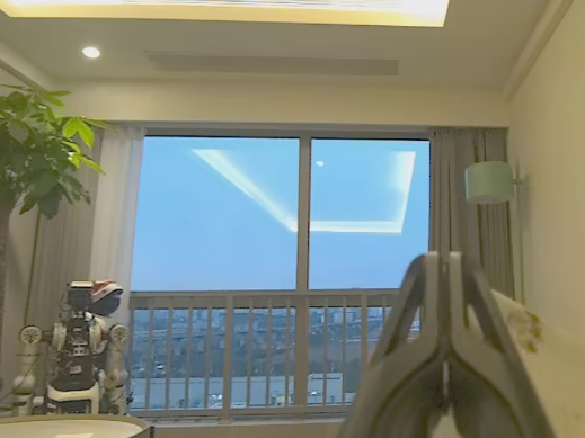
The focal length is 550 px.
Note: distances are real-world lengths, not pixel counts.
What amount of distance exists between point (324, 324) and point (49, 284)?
170.5 centimetres

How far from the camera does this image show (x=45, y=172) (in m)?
3.124

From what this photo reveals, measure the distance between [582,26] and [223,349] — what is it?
2.916m

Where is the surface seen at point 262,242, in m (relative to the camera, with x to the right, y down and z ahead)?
(-0.189, 0.162, 3.936)

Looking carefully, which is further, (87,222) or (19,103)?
(87,222)

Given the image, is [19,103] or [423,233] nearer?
[19,103]

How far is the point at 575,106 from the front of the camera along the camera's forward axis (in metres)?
2.241

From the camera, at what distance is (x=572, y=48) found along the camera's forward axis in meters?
2.280

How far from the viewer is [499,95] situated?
11.652 feet

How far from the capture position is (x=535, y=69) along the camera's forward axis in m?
2.912

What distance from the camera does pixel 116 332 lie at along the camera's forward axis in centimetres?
273.2

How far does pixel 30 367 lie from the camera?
257.4 cm

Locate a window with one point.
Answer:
(278, 209)

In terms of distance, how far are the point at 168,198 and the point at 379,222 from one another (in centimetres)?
143.5

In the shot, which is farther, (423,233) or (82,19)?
(423,233)

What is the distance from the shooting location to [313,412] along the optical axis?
3.677 meters

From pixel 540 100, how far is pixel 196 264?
8.088 feet

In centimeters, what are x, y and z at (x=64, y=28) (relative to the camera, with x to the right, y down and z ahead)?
(-120.5, -104.0, 338.4)
